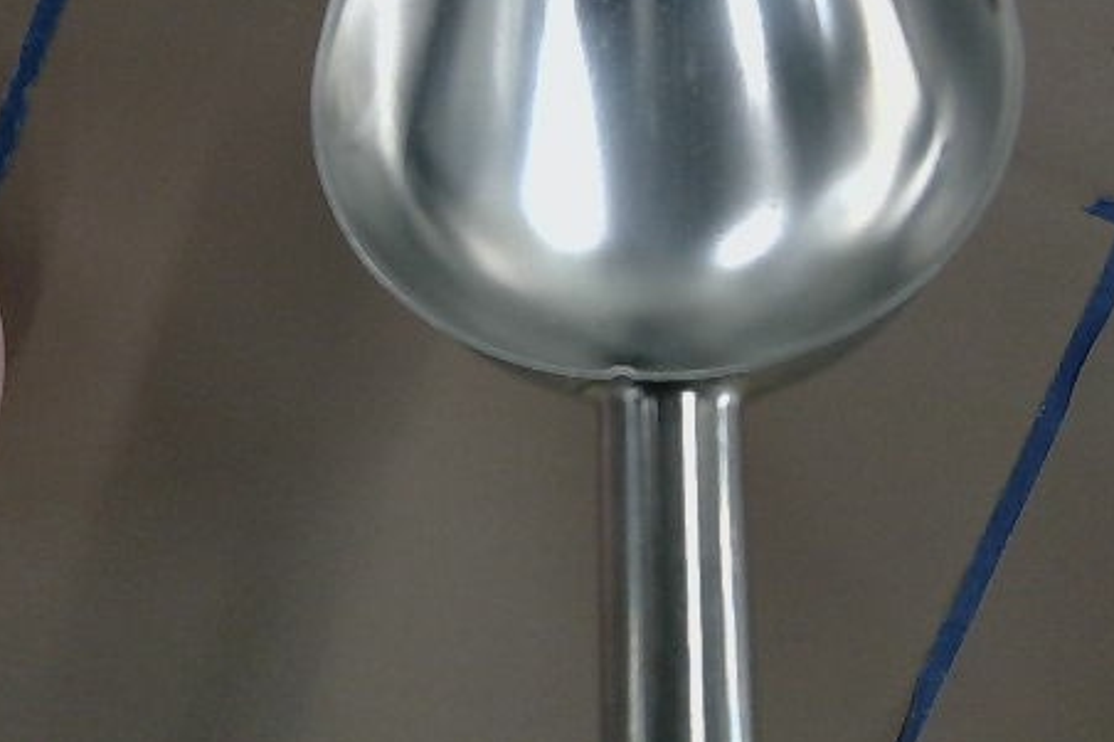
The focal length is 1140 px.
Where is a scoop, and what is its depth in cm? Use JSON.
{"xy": [664, 53], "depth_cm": 14.5}
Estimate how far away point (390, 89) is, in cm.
15.4
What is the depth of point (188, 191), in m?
0.415
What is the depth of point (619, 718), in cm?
11.6
